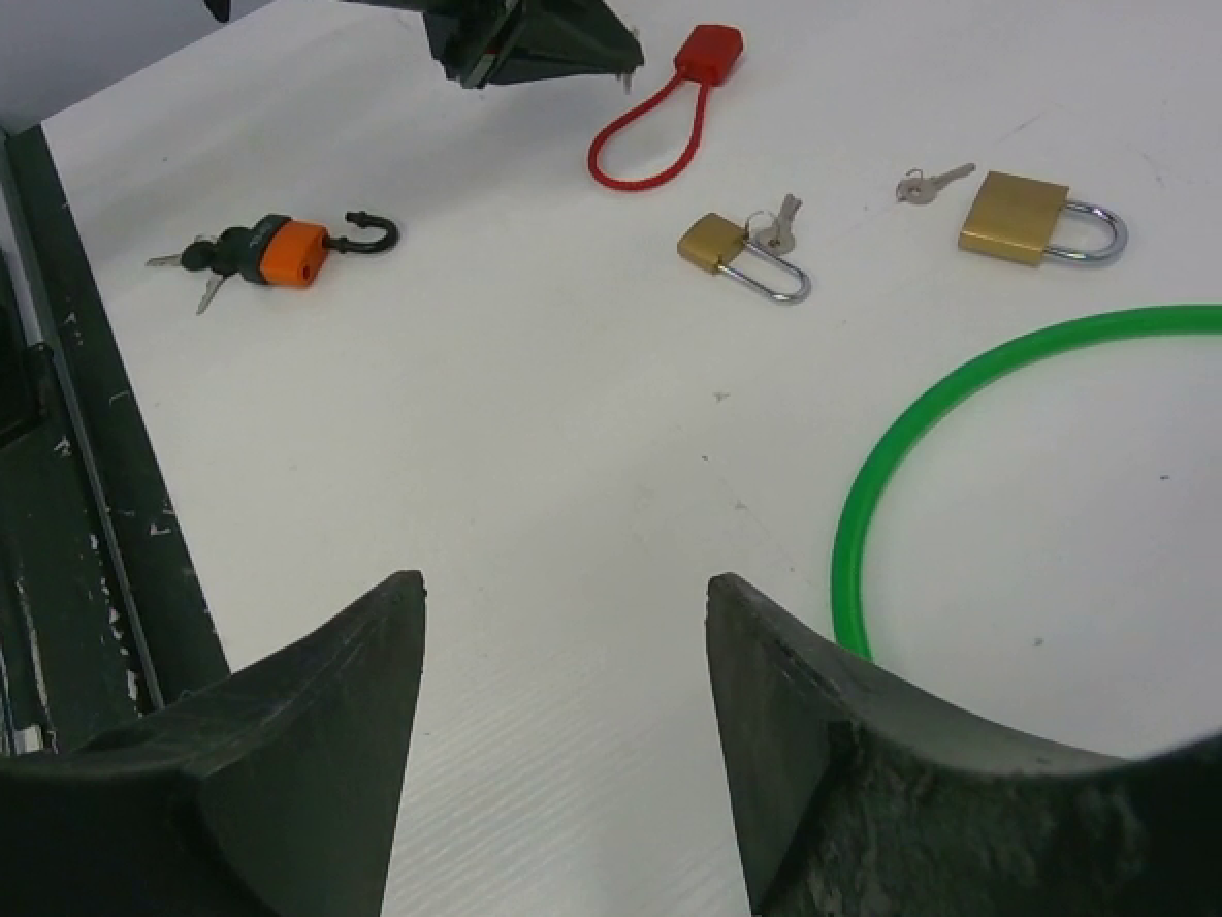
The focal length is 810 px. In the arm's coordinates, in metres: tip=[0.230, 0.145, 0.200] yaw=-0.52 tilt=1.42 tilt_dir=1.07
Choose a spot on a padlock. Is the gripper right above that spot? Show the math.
Padlock: pixel (1018, 209)
Where the gripper would land: (663, 794)
Gap right in the image ≈ 0.196 m
Gap up in the image ≈ 0.264 m
Image right, in the arm's axes = (cos(yaw), sin(yaw)) = (cos(-0.52), sin(-0.52)) = (0.868, -0.497)
Image up, in the arm's axes = (-sin(yaw), cos(yaw)) = (0.497, 0.868)
Move = gap right × image right + gap up × image up = 0.196 × (0.868, -0.497) + 0.264 × (0.497, 0.868) = (0.301, 0.132) m
New position = tip + move = (0.230, 0.145) + (0.301, 0.132) = (0.531, 0.277) m
Length of the move = √(0.301² + 0.132²) = 0.329 m
Lined up (within 0.02 m)? 0.329 ≥ 0.02, so no
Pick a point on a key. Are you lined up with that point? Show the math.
Key: pixel (917, 188)
Where the gripper would land: (663, 794)
Gap right in the image ≈ 0.158 m
Gap up in the image ≈ 0.304 m
Image right, in the arm's axes = (cos(yaw), sin(yaw)) = (cos(-0.52), sin(-0.52)) = (0.868, -0.497)
Image up, in the arm's axes = (-sin(yaw), cos(yaw)) = (0.497, 0.868)
Move = gap right × image right + gap up × image up = 0.158 × (0.868, -0.497) + 0.304 × (0.497, 0.868) = (0.288, 0.185) m
New position = tip + move = (0.230, 0.145) + (0.288, 0.185) = (0.518, 0.330) m
Length of the move = √(0.288² + 0.185²) = 0.342 m
Lined up (within 0.02 m)? 0.342 ≥ 0.02, so no
